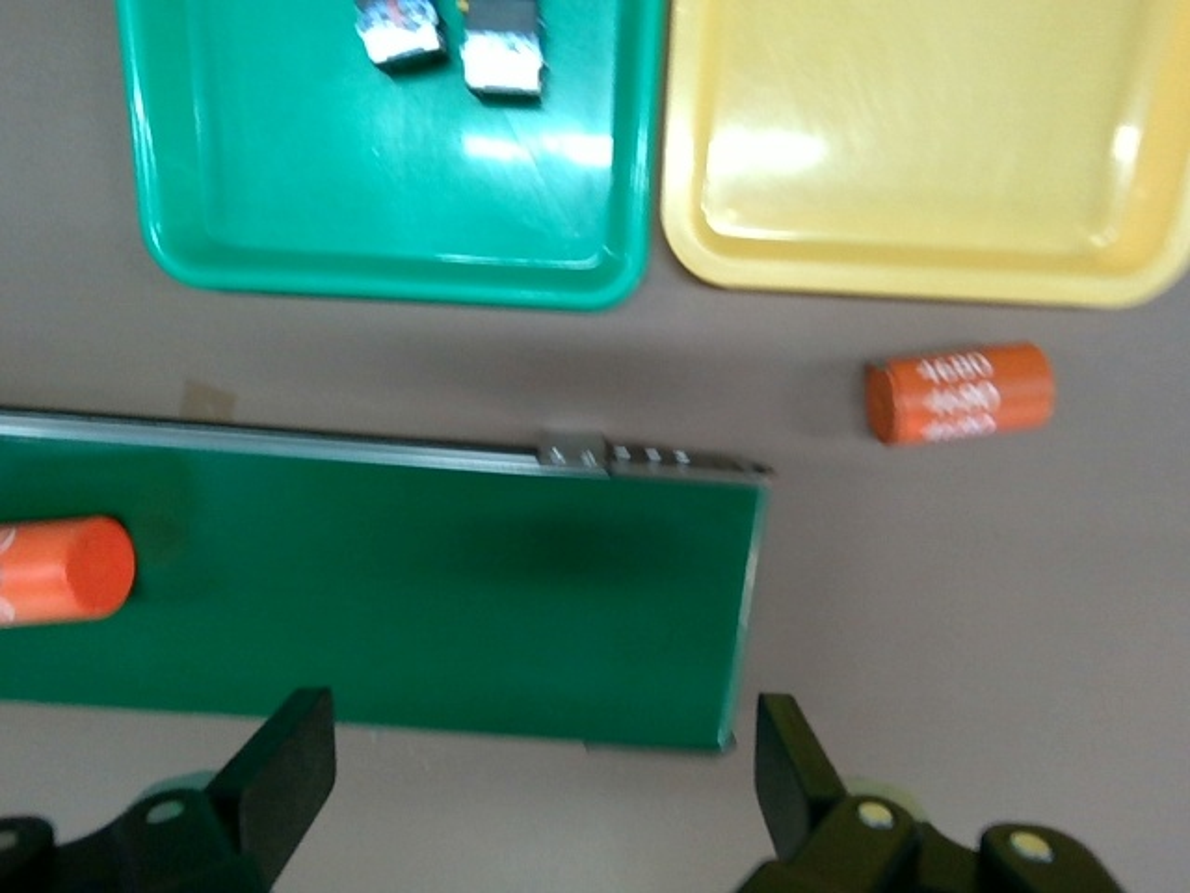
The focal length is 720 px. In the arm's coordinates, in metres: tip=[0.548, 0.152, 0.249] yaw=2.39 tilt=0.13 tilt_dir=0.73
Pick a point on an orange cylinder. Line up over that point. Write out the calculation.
Orange cylinder: pixel (67, 572)
Spot straight below the gripper: (577, 482)
Offset right in the picture ≈ -0.230 m
Offset up in the picture ≈ -0.033 m
Picture right, in the arm's axes = (cos(yaw), sin(yaw)) = (cos(2.39), sin(2.39)) = (-0.731, 0.683)
Picture up, in the arm's axes = (-sin(yaw), cos(yaw)) = (-0.683, -0.731)
Move = offset right × picture right + offset up × picture up = -0.230 × (-0.731, 0.683) + (-0.033) × (-0.683, -0.731) = (0.191, -0.133) m
Goal = tip + move = (0.548, 0.152) + (0.191, -0.133) = (0.739, 0.019) m
Distance to move = √(0.191² + (-0.133)²) = 0.233 m
Lined up before the move (within 0.02 m)? 0.233 ≥ 0.02, so no
